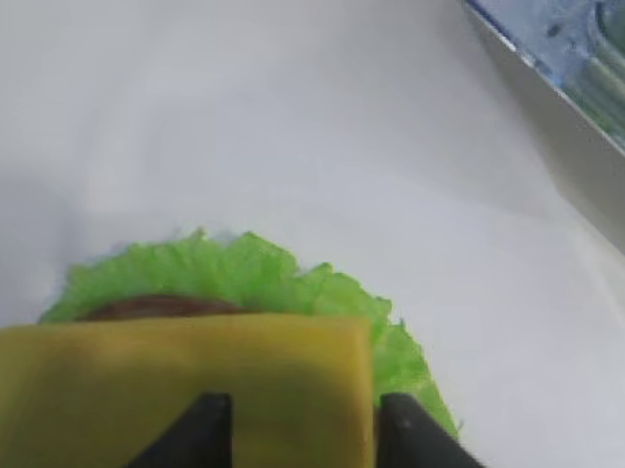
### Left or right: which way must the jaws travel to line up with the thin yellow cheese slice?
left

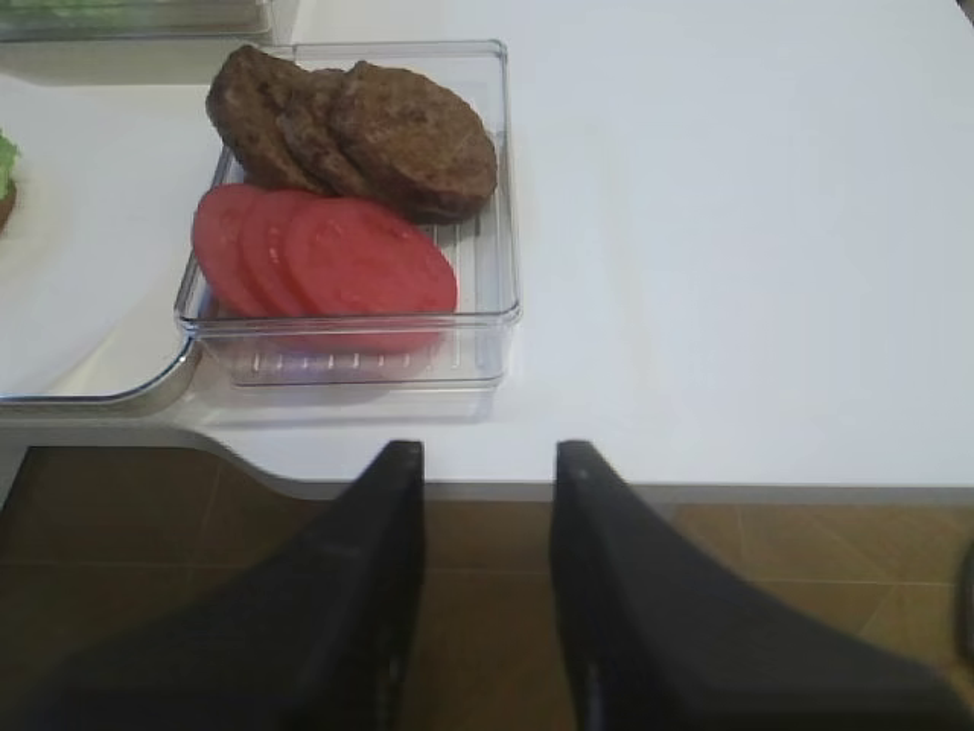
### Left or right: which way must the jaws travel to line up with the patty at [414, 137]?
left

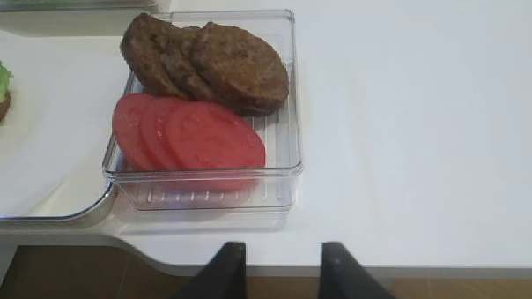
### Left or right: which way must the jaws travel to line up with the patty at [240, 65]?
left

